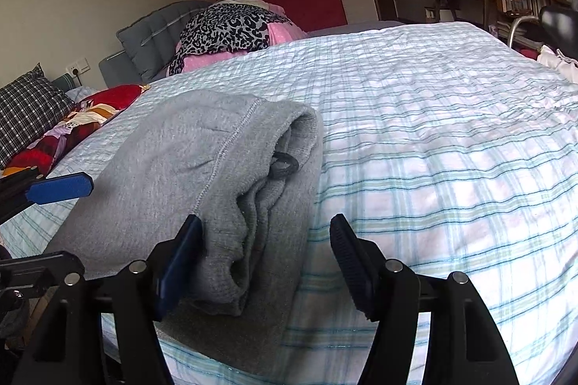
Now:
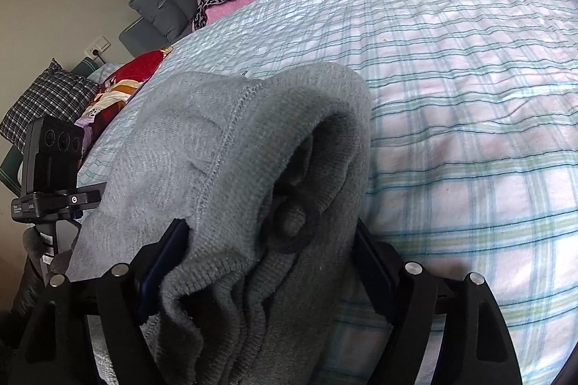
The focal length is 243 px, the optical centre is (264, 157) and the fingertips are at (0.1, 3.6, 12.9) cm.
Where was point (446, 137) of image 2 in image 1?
[371, 145]
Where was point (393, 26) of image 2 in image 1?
[345, 88]
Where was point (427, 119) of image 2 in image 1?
[361, 139]
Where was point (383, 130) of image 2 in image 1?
[331, 147]
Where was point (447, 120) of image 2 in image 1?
[374, 140]
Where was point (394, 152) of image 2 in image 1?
[338, 153]
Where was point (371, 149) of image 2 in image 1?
[323, 152]
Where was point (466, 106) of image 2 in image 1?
[388, 133]
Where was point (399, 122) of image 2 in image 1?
[342, 142]
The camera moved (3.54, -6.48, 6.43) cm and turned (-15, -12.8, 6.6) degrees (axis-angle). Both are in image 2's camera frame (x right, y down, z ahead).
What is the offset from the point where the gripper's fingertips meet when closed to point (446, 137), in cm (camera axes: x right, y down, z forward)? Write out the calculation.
Same point in image 1: (371, 145)
Lens distortion: large, but it mostly cancels out here
Without the rotation = (371, 145) rotated by (15, 12.8, -6.6) degrees = (447, 53)
Parallax in y = 53 - 137 = -84 px
Pixels from centre = 53 - 157 = -104 px
Depth = (focal length × move down - pixels from centre × move ahead) / parallax = (243 × (-6.48) - (-104) × 6.43) / (-84) = (-1574.64 - (-668.72)) / (-84) = -905.92 / (-84) = 10.8 cm
Right of the camera ≈ 10.2 cm
Down from the camera ≈ -1.1 cm
From the fingertips = (right, down, depth) - fingertips = (10.2, -1.1, 10.8) - (0.1, 3.6, 12.9) = (10.1, -4.7, -2.1) cm
Would the fingertips close on that exact spot? no
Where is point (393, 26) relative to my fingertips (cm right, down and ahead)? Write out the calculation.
Same point in image 1: (345, 88)
Lens distortion: too large to triangulate
Depth ≈ 23.0 cm
Right of the camera ≈ 15.5 cm
Down from the camera ≈ -15.9 cm
From the fingertips = (right, down, depth) - fingertips = (15.5, -15.9, 23.0) - (0.1, 3.6, 12.9) = (15.4, -19.5, 10.1) cm
Would the fingertips close on that exact spot? no
